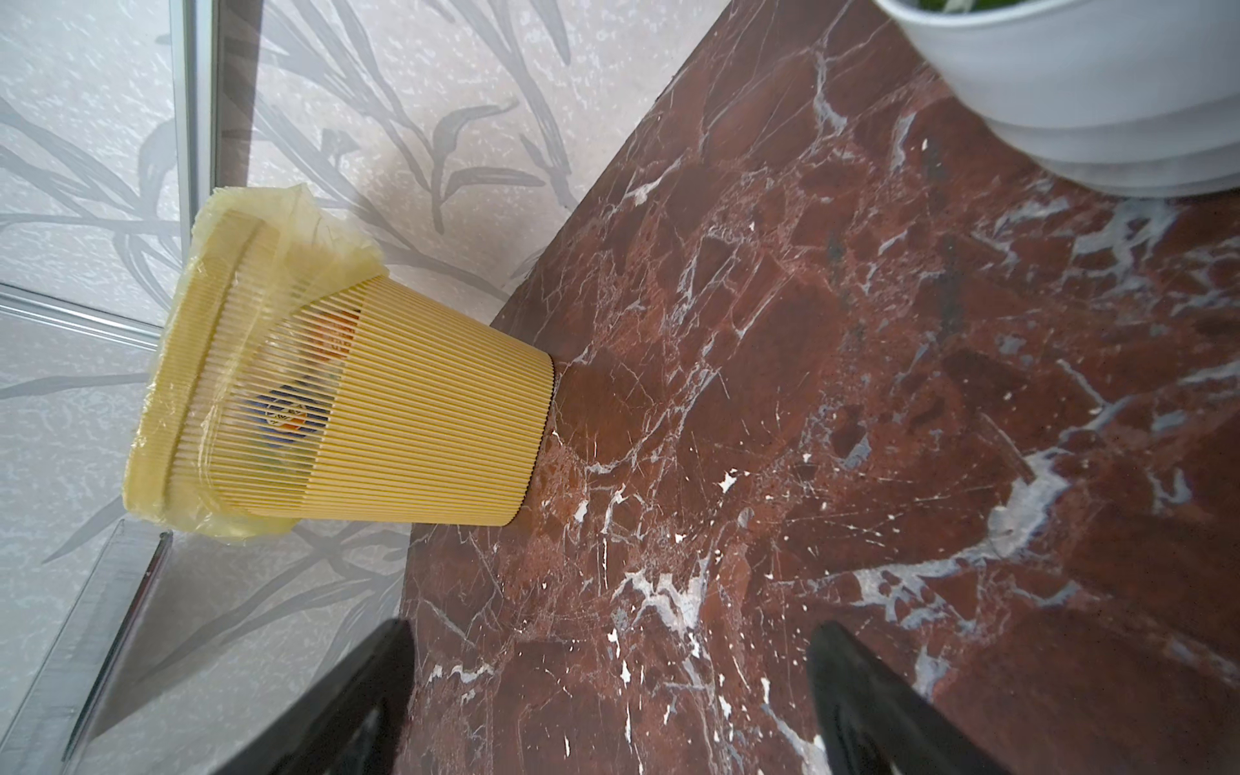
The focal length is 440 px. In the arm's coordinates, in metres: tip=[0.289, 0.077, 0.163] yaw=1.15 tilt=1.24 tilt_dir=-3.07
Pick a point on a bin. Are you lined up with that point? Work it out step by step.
Bin: at (338, 399)
Going straight down, the gripper lands at: (907, 643)
Gap right in the picture ≈ -0.289 m
Gap up in the picture ≈ 0.168 m
Picture right, in the arm's axes = (cos(yaw), sin(yaw)) = (cos(1.15), sin(1.15)) = (0.408, 0.913)
Picture up, in the arm's axes = (-sin(yaw), cos(yaw)) = (-0.913, 0.408)
Move = gap right × picture right + gap up × picture up = -0.289 × (0.408, 0.913) + 0.168 × (-0.913, 0.408) = (-0.271, -0.195) m
Goal = tip + move = (0.289, 0.077) + (-0.271, -0.195) = (0.018, -0.118) m
Length of the move = √((-0.271)² + (-0.195)²) = 0.334 m
Lined up (within 0.02 m)? 0.334 ≥ 0.02, so no
